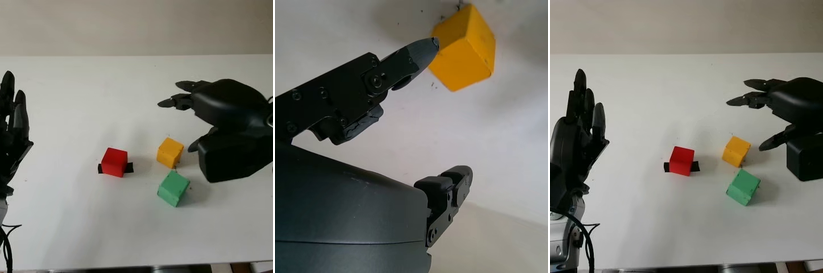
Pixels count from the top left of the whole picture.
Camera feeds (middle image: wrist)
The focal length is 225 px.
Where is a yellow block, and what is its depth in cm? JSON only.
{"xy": [464, 49], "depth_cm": 18.1}
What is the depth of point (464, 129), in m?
0.356
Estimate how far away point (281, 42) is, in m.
0.299
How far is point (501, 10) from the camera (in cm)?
19.5
